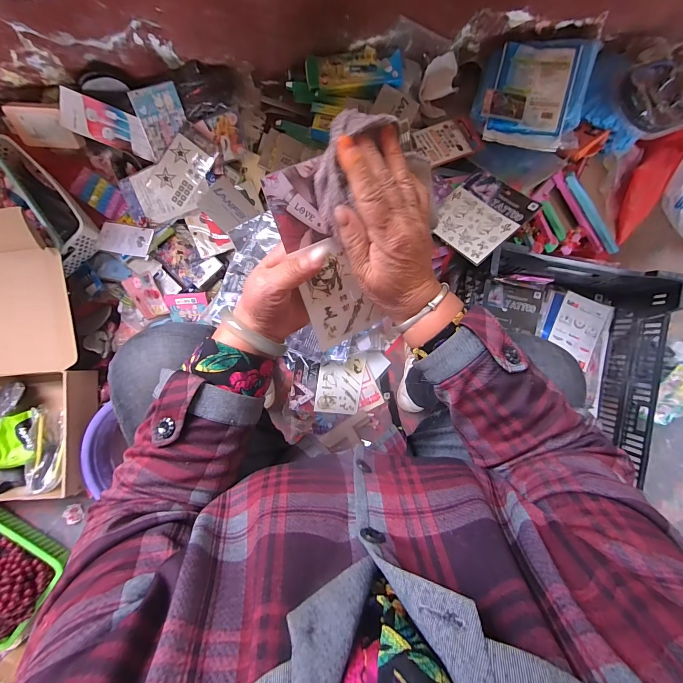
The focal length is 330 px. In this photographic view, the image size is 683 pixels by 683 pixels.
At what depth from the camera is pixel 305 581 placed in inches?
7.99

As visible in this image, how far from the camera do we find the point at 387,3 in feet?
2.00

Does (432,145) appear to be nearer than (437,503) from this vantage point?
No

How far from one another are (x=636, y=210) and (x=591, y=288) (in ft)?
0.68

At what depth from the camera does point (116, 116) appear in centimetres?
70.2

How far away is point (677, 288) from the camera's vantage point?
0.66 m

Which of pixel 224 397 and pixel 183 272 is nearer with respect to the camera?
pixel 224 397

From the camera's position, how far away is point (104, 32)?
2.034 ft

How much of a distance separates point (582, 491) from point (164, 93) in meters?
0.93

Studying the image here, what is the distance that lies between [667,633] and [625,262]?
98.8 centimetres

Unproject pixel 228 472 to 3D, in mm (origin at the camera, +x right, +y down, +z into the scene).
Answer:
(-111, 129, 321)

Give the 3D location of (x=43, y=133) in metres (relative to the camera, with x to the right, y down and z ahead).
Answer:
(-0.674, -0.470, 0.736)

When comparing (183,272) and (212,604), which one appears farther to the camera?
(183,272)

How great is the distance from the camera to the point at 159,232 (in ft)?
2.47

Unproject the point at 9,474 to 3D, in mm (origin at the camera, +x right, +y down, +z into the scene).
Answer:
(-785, 314, 770)

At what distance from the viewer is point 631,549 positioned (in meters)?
0.20

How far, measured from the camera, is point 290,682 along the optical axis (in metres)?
0.14

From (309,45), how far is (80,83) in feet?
1.59

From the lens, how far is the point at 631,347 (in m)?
0.74

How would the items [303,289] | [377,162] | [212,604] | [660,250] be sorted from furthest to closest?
[660,250], [303,289], [377,162], [212,604]

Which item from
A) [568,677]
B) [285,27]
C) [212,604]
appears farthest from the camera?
[285,27]

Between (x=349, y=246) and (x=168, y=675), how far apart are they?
27.5 cm

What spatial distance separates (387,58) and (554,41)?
36.6cm
